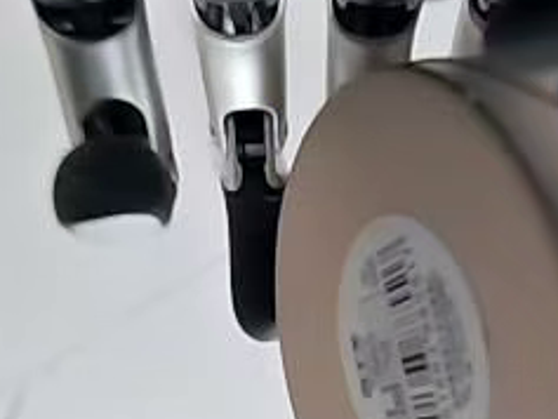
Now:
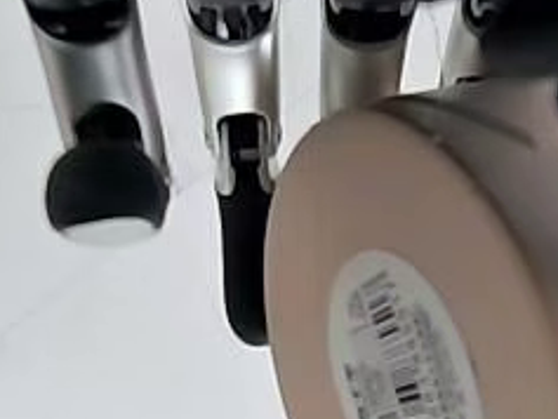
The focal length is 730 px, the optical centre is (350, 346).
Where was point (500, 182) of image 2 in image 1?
moved
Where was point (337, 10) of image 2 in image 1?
on the gripper
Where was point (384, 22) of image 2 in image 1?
on the gripper
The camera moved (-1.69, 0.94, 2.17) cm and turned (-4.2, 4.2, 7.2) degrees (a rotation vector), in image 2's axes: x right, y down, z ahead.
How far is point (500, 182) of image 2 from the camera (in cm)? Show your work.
Same point in image 1: it moved, so can't triangulate
Depth ≈ 10.6 cm
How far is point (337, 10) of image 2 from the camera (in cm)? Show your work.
Same point in image 1: it moves with the camera, so can't triangulate
Depth ≈ 11.9 cm
